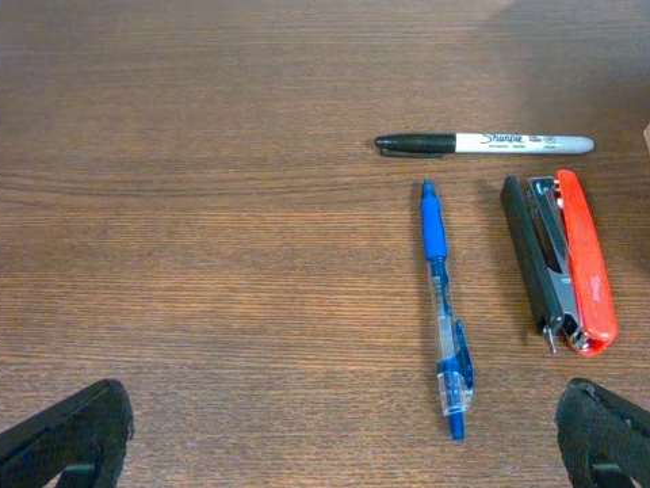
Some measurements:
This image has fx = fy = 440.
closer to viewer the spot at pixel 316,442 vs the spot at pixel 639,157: The spot at pixel 316,442.
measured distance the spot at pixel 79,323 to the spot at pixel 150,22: 11.7 in.
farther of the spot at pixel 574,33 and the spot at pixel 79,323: The spot at pixel 574,33.
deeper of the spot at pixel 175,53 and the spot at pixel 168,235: The spot at pixel 175,53.
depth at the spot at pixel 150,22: 15.9 in.
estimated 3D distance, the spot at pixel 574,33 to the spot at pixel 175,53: 13.0 in.
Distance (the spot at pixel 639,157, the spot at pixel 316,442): 10.2 in.
